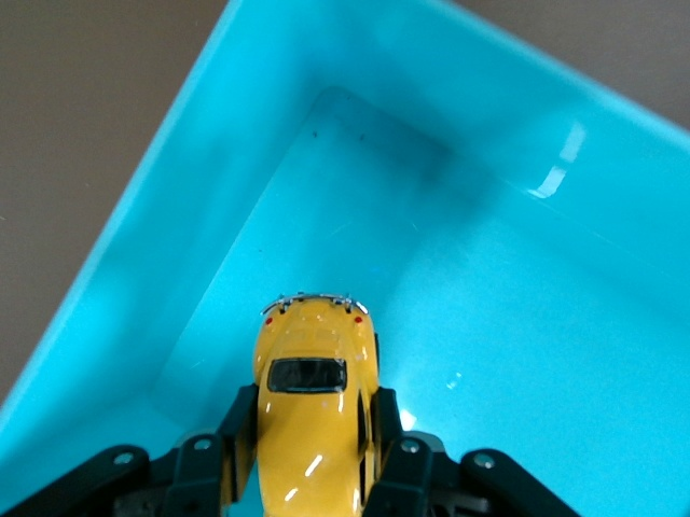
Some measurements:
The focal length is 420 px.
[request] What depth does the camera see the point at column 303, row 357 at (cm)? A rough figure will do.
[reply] ~14 cm
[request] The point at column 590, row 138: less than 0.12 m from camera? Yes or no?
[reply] no
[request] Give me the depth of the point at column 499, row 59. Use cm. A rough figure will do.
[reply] ~15 cm
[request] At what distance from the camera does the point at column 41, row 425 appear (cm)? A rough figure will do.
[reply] ~17 cm
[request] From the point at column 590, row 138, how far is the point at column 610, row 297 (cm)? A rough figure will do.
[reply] ~11 cm
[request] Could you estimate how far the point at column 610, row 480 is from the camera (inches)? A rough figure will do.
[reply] ~9 in
